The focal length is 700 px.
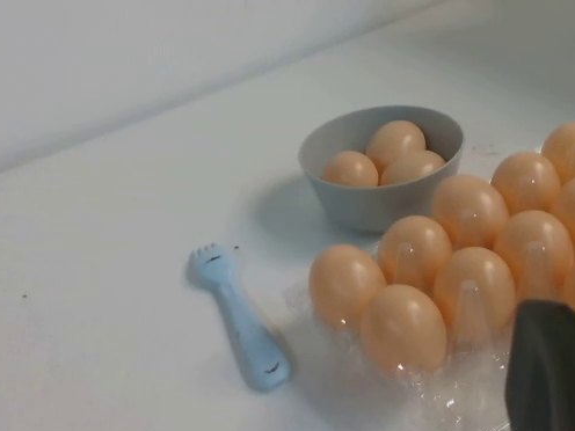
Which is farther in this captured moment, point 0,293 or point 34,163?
point 34,163

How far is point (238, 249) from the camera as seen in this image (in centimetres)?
55.2

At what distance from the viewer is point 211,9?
796mm

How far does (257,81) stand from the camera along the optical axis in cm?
84.6

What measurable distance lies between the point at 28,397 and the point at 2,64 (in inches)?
15.39

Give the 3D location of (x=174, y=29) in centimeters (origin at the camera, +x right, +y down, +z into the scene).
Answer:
(-12.5, -20.7, 78.5)

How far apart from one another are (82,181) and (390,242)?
0.405 meters

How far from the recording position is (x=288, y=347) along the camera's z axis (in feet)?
1.465

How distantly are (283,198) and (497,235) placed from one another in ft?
0.748

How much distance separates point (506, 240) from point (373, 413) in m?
0.122

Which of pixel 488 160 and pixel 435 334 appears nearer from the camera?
pixel 435 334

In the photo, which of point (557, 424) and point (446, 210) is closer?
point (557, 424)

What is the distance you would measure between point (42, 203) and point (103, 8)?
8.44 inches

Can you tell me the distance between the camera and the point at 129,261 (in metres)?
0.570

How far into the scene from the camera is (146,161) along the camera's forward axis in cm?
72.2

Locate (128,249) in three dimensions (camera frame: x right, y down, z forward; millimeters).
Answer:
(-131, 28, 586)

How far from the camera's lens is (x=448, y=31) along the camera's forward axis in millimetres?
859

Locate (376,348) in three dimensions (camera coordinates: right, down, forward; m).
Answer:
(0.045, 0.067, 0.359)

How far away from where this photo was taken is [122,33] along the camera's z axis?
0.760 metres

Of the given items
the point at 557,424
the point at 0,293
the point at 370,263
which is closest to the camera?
the point at 557,424

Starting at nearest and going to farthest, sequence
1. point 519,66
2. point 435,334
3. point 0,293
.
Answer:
point 435,334 < point 0,293 < point 519,66

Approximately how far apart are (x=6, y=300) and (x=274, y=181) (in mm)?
239

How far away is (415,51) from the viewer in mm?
825
